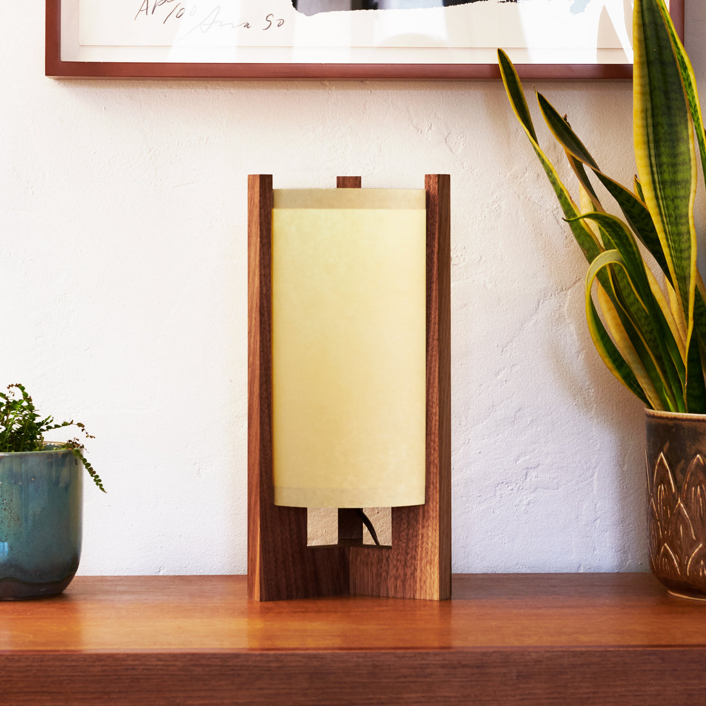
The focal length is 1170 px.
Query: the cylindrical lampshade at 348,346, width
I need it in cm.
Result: Approximately 13.6 cm.
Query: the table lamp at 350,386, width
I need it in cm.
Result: Approximately 17.9 cm.
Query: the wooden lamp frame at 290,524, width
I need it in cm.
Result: Approximately 17.9 cm.
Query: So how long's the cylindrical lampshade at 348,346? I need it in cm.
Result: Best guess, 27.9 cm.
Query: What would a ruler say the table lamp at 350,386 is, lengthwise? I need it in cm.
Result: 36.8 cm end to end.
